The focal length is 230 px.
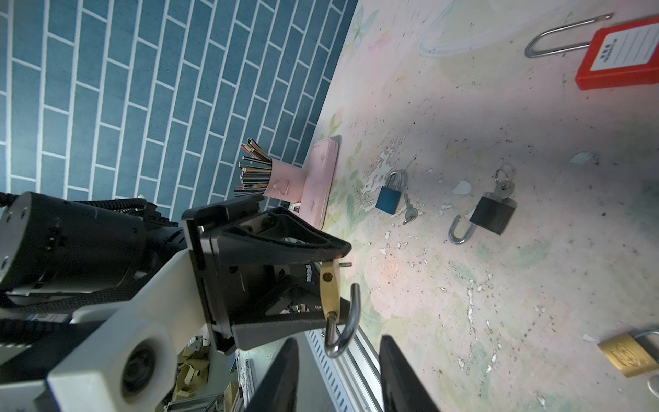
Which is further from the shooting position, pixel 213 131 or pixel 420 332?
pixel 213 131

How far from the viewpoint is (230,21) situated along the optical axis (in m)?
0.54

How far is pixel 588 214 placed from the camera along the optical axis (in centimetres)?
19.1

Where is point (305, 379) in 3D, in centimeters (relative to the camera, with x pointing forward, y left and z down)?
(47.9, 6.2, 31.7)

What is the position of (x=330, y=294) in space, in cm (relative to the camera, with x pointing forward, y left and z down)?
(13.5, 0.3, 4.3)

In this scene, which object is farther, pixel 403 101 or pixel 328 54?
pixel 328 54

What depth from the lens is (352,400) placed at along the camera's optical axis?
363 mm

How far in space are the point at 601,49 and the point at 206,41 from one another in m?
0.67

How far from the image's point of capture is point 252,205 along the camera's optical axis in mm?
178

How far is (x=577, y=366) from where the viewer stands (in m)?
0.18

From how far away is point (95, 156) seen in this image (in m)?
0.53

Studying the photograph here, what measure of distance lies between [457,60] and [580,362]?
338 millimetres

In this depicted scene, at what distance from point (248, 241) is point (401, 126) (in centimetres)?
33.2

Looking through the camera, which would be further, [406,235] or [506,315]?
[406,235]

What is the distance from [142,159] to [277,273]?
59.4cm

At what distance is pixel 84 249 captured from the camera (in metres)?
0.15

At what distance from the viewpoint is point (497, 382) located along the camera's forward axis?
22.0 centimetres

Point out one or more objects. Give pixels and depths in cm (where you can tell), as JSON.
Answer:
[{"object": "black padlock", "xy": [493, 215], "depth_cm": 23.7}, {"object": "blue padlock", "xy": [390, 199], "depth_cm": 35.8}, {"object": "small metal stub", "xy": [344, 264]}]
